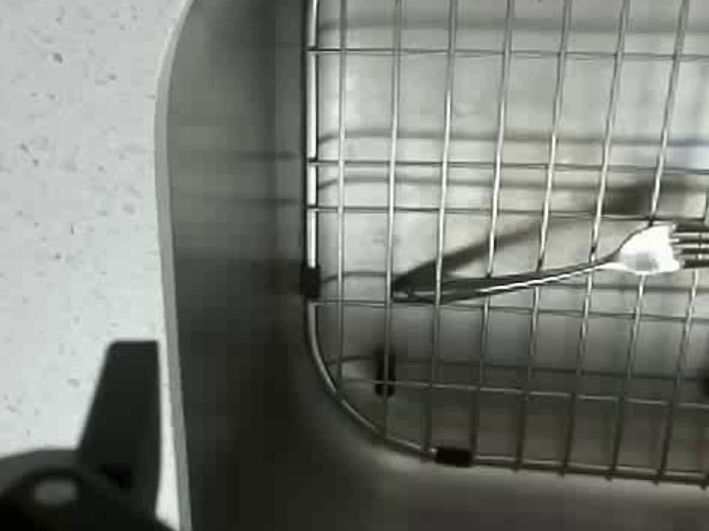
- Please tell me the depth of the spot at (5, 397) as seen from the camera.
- 0.412 m
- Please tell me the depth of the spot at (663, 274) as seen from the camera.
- 0.479 m
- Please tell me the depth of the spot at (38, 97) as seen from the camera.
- 0.354 m
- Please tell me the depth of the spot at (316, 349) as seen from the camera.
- 0.479 m
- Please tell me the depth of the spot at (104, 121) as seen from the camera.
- 0.354 m
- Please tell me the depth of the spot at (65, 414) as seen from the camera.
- 0.410 m
